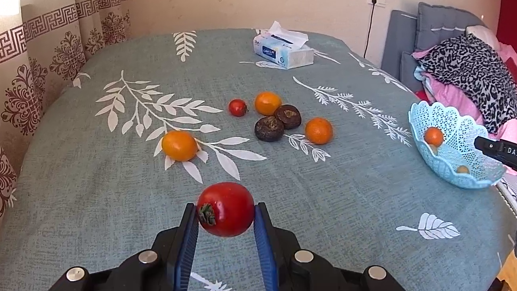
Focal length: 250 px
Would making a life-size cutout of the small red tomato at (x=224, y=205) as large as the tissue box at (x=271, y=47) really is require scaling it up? yes
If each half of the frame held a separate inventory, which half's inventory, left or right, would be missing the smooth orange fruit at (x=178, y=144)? right
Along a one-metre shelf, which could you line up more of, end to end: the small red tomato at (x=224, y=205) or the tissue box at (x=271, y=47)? the small red tomato
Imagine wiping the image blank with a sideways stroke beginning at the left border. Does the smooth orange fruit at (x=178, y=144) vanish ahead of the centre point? yes
